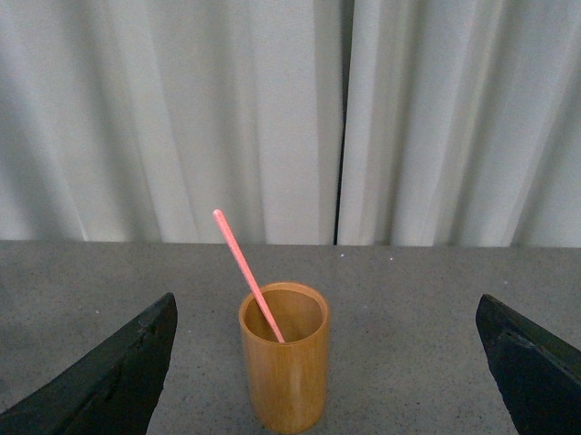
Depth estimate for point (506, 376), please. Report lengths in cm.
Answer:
8.7 centimetres
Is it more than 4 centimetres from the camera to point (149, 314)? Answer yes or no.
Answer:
yes
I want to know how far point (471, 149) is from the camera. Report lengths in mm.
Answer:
586 millimetres
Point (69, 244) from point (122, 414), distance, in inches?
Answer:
26.8 inches
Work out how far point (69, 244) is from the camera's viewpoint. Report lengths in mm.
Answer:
650 millimetres
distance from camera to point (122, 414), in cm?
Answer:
7.4 centimetres
